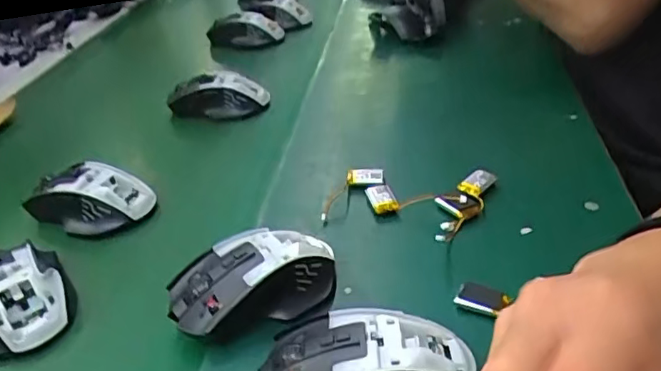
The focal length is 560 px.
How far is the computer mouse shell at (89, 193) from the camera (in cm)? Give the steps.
Opposite edges: (36, 220), (142, 180)
True size ~ 9.9 cm
Size in the image = sqrt((142 - 36)**2 + (220 - 180)**2) = 113 px
Depth = focal length * true size / size in the image = 560 * 9.9 / 113 = 49.1 cm
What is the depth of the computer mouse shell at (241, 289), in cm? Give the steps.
Opposite edges: (168, 294), (334, 261)
True size ~ 11.4 cm
Size in the image = sqrt((334 - 168)**2 + (294 - 261)**2) = 169 px
Depth = focal length * true size / size in the image = 560 * 11.4 / 169 = 37.8 cm
